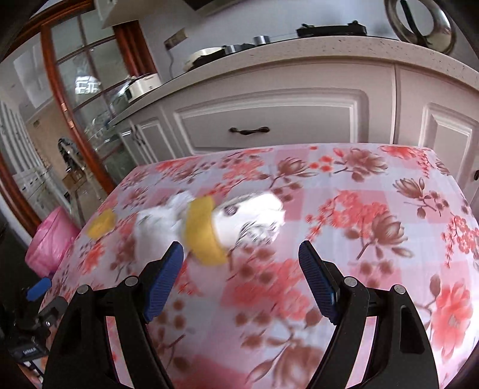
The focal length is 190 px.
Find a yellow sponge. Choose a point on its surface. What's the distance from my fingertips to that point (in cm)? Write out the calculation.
Where the fingertips would meet: pixel (242, 248), depth ≈ 12.9 cm
Yellow sponge: pixel (200, 238), depth ≈ 15.7 cm
Ahead = object depth − fingertip depth = 15.7 − 12.9 = 2.8 cm
Right of the fingertips ≈ -3.7 cm
Down from the fingertips ≈ -0.1 cm
Straight-line distance = √(ahead² + right² + down²) = √(2.8² + (-3.7)² + (-0.1)²) = 4.6 cm
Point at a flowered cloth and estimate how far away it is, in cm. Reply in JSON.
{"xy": [385, 212], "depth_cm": 16.7}
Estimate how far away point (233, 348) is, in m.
0.116
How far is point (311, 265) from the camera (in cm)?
9.0
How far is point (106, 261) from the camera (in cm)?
23.6
